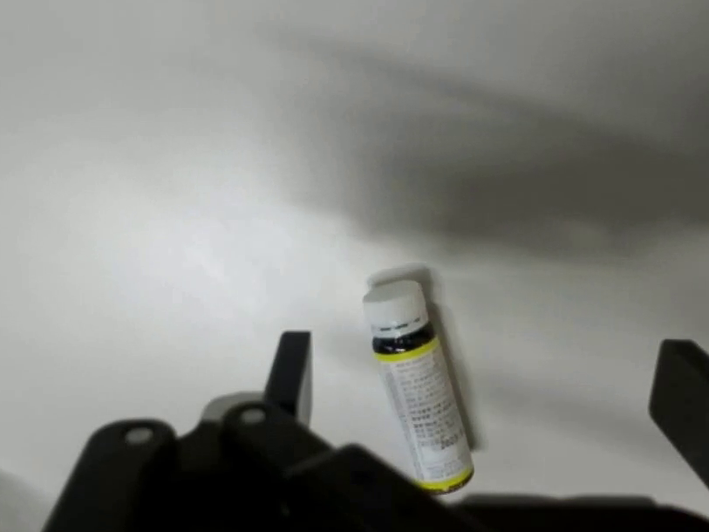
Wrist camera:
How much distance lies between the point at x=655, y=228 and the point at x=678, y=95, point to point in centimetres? 4.5 centimeters
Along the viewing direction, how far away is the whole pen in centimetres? no whole pen in view
